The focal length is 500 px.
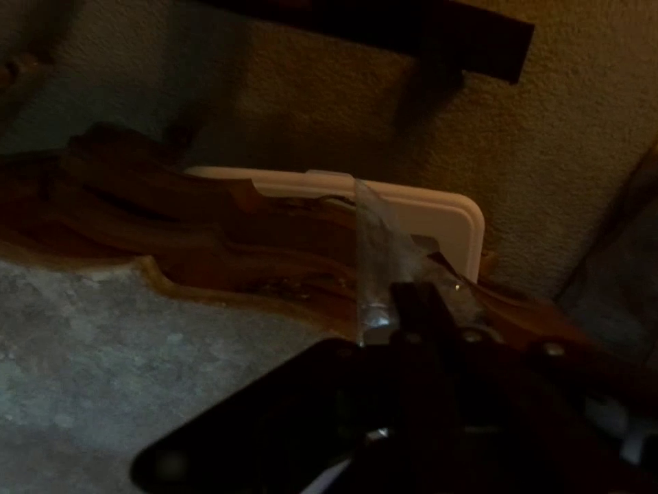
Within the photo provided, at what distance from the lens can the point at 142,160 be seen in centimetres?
44.9

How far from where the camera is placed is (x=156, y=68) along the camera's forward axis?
2.617ft

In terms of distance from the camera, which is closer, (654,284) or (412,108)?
(654,284)

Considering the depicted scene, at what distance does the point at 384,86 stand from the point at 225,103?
0.254 meters

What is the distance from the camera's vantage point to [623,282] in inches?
26.51

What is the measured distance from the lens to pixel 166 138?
0.821m

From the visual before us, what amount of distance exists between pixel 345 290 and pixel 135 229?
0.166m

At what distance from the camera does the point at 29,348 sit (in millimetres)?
260

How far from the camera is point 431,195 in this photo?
0.634m

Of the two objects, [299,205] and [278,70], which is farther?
[278,70]

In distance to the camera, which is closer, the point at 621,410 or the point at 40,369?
the point at 621,410

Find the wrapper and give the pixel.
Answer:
[374, 254]

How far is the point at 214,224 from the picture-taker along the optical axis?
1.307 ft

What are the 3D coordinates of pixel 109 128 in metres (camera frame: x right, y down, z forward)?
(-0.214, -0.115, 0.488)

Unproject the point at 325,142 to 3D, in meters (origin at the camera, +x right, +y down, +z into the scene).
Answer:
(-0.006, -0.168, 0.808)

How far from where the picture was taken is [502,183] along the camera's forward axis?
2.550ft

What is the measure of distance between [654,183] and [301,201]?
54.1 centimetres

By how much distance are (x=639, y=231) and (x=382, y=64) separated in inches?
17.12
